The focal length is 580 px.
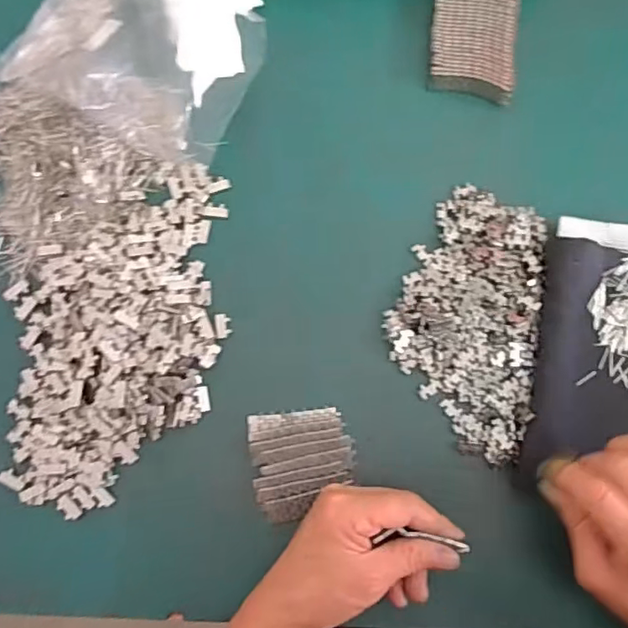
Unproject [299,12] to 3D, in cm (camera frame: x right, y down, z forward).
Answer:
(-1.0, -22.9, 45.8)

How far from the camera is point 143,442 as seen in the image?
0.408 metres

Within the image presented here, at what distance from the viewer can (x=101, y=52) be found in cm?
45.3

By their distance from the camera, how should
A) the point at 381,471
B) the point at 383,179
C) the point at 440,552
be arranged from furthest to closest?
the point at 383,179 → the point at 381,471 → the point at 440,552

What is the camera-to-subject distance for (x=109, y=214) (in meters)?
0.432

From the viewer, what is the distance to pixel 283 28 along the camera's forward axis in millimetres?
452

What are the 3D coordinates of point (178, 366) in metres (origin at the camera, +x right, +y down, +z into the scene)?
(-0.093, 0.037, 0.408)

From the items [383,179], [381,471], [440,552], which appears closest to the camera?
[440,552]

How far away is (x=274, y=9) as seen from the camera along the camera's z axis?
1.497ft

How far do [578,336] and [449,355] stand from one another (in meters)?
0.094

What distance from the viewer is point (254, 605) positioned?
1.124 ft

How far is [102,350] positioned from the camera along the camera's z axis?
0.399 m

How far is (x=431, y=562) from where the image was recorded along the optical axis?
342 mm

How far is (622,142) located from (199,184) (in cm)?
33.0

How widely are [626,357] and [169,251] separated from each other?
33.9cm

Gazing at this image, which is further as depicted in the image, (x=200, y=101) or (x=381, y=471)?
(x=200, y=101)

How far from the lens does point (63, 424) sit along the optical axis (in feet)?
1.302

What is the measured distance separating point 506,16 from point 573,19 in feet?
0.232

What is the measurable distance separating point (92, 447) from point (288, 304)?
0.167 meters

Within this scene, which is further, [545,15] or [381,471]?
[545,15]

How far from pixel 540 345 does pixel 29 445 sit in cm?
36.2

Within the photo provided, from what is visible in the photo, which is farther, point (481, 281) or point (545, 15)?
point (545, 15)

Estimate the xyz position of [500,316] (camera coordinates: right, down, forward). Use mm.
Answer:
(136, 2, 417)
